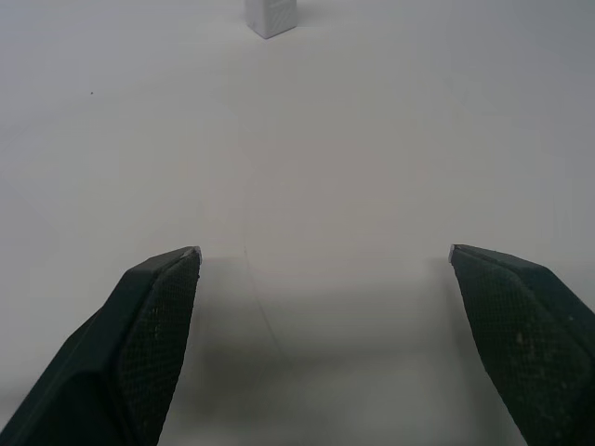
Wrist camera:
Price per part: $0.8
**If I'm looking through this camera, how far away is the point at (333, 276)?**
around 11 centimetres

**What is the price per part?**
$0.8

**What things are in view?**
Two dark gripper fingers, a pale smooth surface, and part of a small whitish block-like object at the top edge.

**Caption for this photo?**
Open gripper above a pale surface

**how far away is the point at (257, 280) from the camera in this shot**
around 11 centimetres

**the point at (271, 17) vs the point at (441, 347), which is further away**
the point at (271, 17)

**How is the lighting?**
The light is soft and rather dim, with blurry shadows and reflections on the surface near the gripper.

